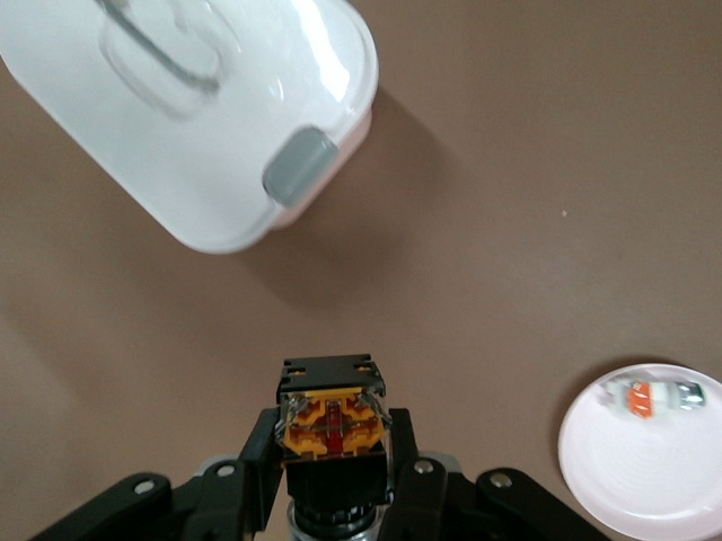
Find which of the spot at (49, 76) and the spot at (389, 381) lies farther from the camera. spot at (389, 381)
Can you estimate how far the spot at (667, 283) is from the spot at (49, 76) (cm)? 62.2
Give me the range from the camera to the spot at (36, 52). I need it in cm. 38.7
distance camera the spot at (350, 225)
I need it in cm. 50.0
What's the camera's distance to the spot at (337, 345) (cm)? 51.0
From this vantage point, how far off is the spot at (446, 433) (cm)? 49.2
